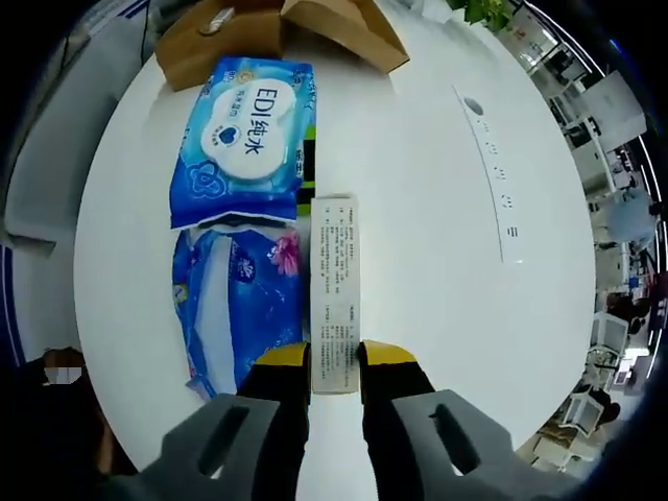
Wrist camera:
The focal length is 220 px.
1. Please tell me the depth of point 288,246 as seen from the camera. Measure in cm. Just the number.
14.5
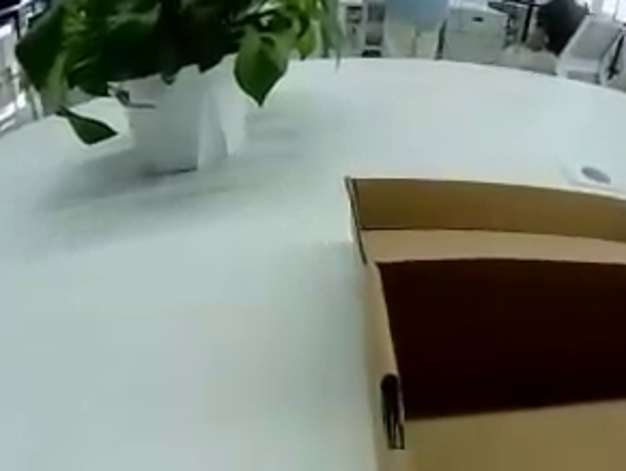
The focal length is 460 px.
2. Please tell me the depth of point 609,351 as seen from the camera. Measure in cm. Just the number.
21.0
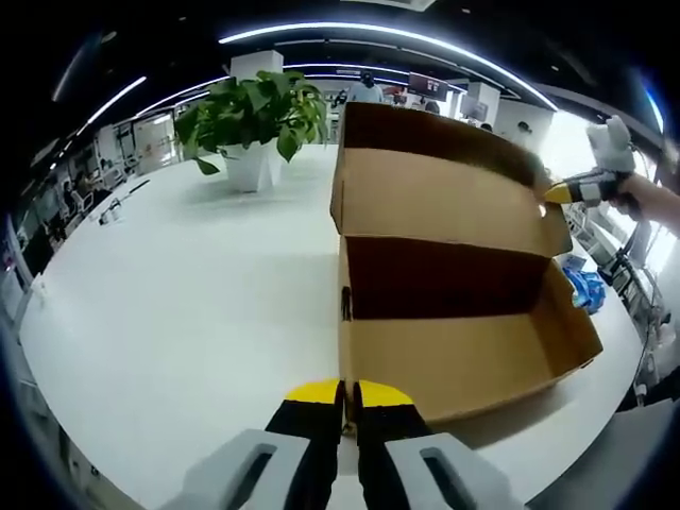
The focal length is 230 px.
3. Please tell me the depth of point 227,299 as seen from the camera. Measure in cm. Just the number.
24.9
